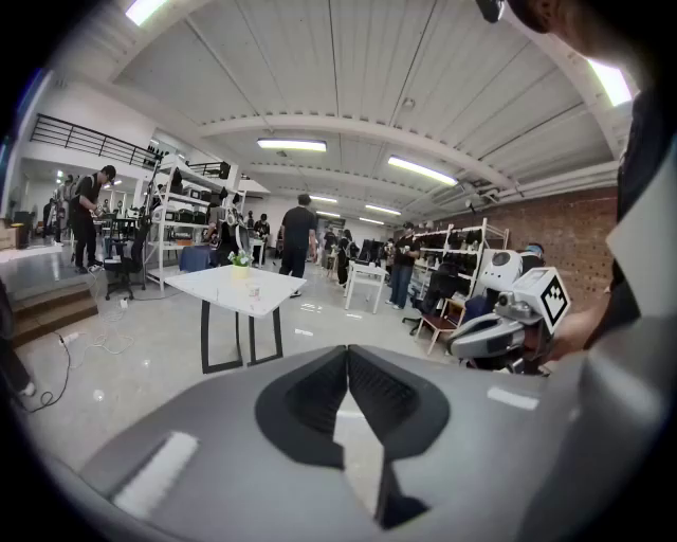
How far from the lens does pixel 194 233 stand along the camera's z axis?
251.6 cm

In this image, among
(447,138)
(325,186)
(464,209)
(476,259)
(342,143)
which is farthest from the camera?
(325,186)

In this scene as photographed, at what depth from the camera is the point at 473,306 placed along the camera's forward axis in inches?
60.94

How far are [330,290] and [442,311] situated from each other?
233.7 centimetres

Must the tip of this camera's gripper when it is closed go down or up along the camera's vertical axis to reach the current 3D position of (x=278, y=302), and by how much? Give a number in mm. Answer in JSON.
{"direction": "down", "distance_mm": 115}

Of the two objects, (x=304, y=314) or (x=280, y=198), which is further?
(x=280, y=198)

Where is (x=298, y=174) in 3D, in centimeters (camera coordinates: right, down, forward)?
(-105.5, -251.9, 378.2)

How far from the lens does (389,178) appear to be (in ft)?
11.219

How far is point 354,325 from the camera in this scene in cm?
222.3

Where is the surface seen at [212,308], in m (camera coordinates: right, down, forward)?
(-1.647, 0.517, 1.716)

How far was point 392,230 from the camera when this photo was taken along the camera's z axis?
5.208 meters

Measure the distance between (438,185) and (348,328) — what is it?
3557mm

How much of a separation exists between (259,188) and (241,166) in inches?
57.02

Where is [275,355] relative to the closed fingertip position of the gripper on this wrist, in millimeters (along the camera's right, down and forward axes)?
(-561, 703, 1130)

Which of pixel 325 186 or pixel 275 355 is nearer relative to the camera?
pixel 275 355

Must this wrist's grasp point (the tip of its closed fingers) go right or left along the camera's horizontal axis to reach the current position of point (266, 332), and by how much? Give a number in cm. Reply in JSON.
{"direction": "left", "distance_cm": 80.8}

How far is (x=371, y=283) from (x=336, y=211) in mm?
3157

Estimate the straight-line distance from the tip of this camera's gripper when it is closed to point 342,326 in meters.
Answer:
2.147

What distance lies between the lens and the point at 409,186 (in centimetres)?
357.5

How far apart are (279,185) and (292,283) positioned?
4.861 meters

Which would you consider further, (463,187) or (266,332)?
(463,187)

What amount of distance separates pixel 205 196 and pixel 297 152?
2064mm

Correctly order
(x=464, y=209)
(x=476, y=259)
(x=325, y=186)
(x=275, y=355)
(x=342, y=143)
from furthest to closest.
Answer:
(x=325, y=186)
(x=464, y=209)
(x=342, y=143)
(x=476, y=259)
(x=275, y=355)

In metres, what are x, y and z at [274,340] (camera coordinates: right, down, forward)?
(-0.668, 0.744, 1.507)

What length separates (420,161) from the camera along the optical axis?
2358 mm

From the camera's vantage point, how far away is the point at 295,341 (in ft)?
5.241

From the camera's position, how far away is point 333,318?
2335 millimetres
